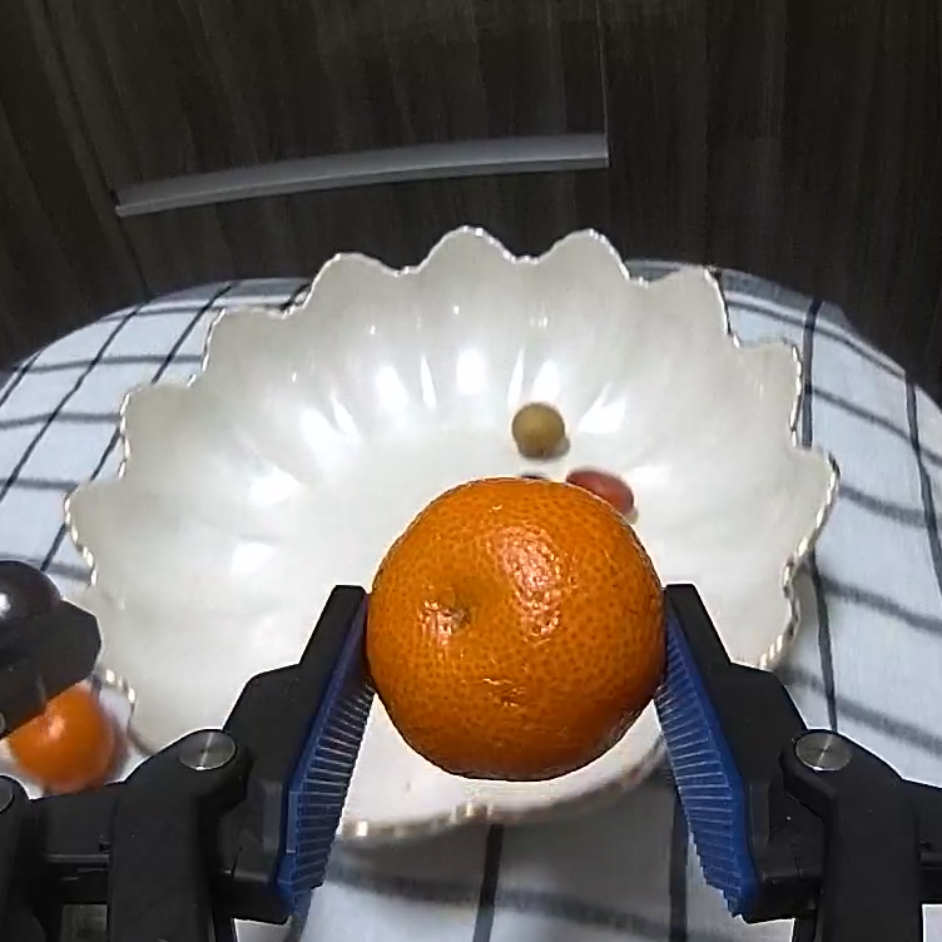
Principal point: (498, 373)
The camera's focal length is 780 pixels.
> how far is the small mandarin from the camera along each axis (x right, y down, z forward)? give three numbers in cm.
(-16.5, 12.4, 22.9)
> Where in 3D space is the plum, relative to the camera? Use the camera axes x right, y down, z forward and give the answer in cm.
(-11.4, 4.5, 14.2)
